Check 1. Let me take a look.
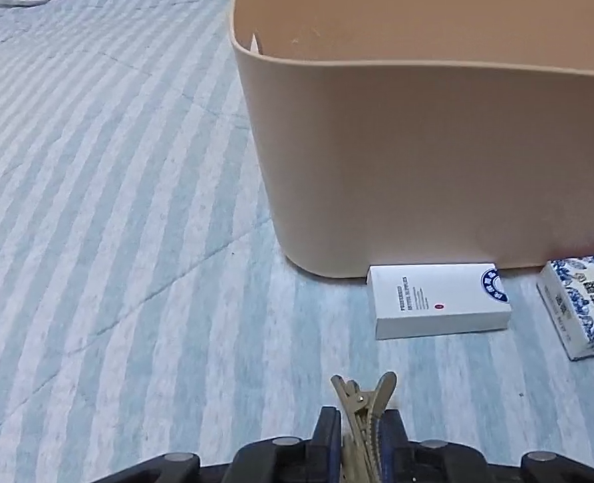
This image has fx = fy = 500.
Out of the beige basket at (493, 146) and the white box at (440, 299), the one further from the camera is the white box.
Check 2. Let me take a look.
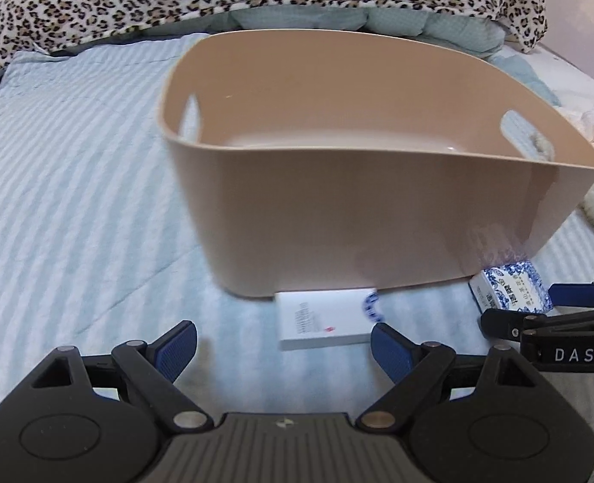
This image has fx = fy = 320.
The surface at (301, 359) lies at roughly 171mm from the camera.
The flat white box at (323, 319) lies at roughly 172mm from the camera.
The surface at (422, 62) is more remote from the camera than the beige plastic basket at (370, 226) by 125mm.
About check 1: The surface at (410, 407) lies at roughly 185mm from the camera.
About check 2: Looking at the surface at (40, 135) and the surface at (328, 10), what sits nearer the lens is the surface at (40, 135).
